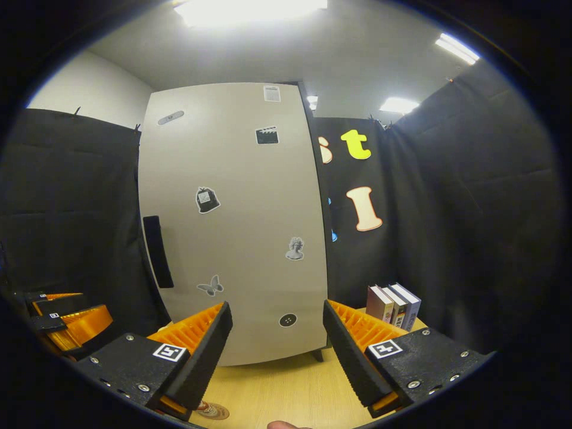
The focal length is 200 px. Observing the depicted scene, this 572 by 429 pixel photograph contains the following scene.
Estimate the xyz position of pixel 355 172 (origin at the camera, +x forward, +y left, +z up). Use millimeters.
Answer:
(1103, -432, 295)

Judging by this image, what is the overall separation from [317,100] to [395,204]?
2.104m

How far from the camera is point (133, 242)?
0.777m

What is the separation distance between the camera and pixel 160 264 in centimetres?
26.0

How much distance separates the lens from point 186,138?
0.289 metres

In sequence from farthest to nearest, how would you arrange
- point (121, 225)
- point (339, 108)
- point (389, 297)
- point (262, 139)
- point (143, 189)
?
point (339, 108) > point (121, 225) > point (389, 297) > point (262, 139) > point (143, 189)

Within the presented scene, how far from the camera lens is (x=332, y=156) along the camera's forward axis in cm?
112.8

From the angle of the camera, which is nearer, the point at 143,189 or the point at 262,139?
the point at 143,189

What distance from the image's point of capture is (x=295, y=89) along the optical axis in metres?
0.378

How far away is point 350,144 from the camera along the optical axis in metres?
1.150

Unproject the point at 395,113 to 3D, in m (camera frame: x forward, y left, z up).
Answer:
(2.048, -1.611, 1.655)

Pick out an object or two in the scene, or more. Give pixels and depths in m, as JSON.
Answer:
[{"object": "panel", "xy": [158, 251], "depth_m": 0.260}]

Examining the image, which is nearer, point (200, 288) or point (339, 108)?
point (200, 288)

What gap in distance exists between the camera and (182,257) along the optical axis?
286 mm

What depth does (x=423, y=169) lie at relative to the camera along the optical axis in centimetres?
84.1

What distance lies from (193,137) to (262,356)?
22.01 inches

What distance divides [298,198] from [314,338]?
1.283 feet

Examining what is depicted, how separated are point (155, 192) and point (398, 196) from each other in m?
1.179
